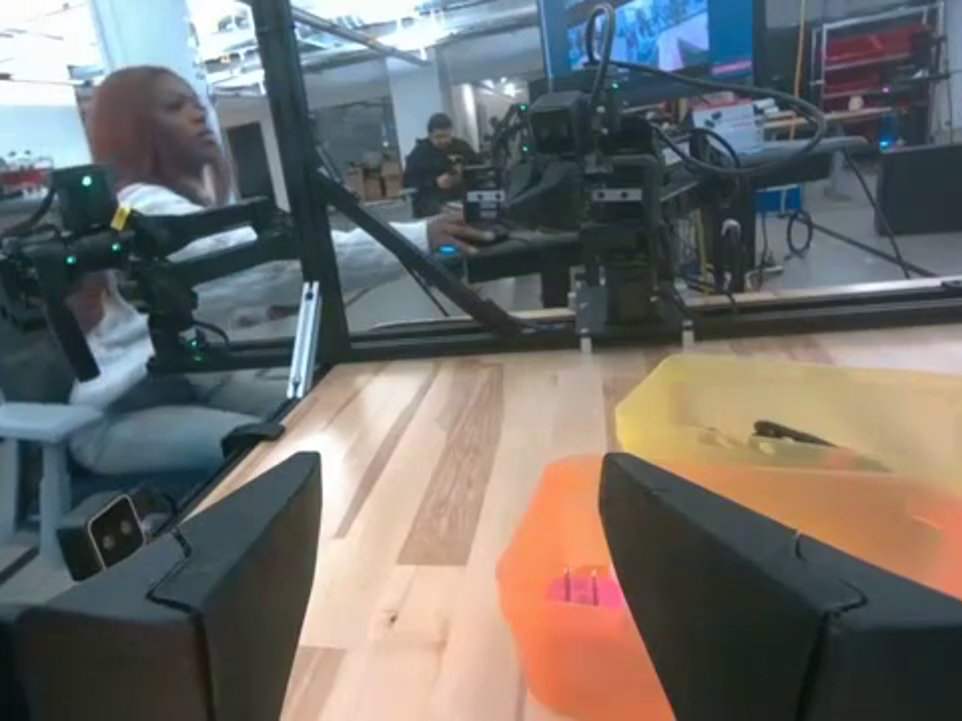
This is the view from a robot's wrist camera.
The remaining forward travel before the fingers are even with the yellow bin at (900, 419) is 27.7 centimetres.
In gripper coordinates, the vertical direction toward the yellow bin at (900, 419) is down.
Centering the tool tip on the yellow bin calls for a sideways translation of 30.7 centimetres to the right.
